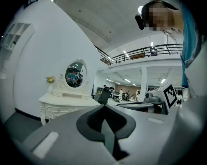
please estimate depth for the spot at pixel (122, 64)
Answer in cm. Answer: 266.3 centimetres.
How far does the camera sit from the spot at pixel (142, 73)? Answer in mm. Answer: Maybe 1832 millimetres.
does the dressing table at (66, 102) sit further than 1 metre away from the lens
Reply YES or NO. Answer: NO
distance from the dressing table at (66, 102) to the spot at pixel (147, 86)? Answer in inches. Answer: Looks like 104.7 inches.
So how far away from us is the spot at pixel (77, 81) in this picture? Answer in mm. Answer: Roughly 988 millimetres.
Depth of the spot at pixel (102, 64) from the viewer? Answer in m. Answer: It's roughly 3.253 metres from the lens.
